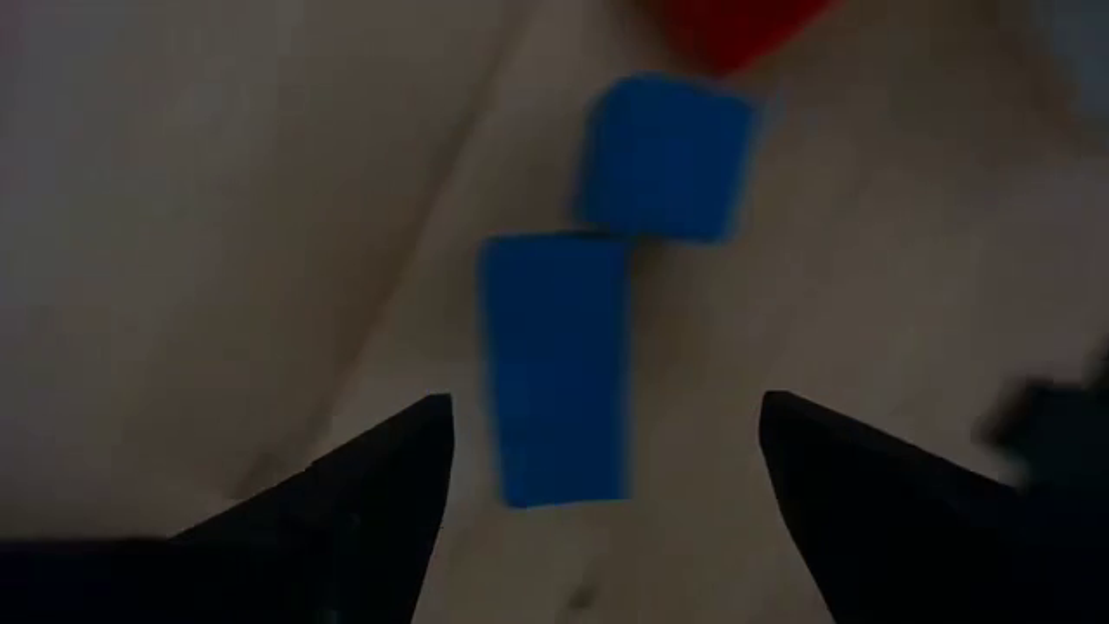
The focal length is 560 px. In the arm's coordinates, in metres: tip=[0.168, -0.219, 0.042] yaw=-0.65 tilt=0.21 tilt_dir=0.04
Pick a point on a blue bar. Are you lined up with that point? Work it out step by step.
Blue bar: at (555, 368)
Spot straight below the gripper: (588, 382)
Offset right in the image: about -0.007 m
Offset up in the image: about 0.003 m
Image right, in the arm's axes = (cos(yaw), sin(yaw)) = (cos(-0.65), sin(-0.65)) = (0.796, -0.605)
Image up, in the arm's axes = (-sin(yaw), cos(yaw)) = (0.605, 0.796)
Move = offset right * image right + offset up * image up = -0.007 * (0.796, -0.605) + 0.003 * (0.605, 0.796) = (-0.004, 0.007) m
New position = tip + move = (0.168, -0.219) + (-0.004, 0.007) = (0.164, -0.212) m
Distance to move = sqrt((-0.004)^2 + 0.007^2) = 0.008 m
Lined up (within 0.02 m)? 0.008 < 0.02, so yes
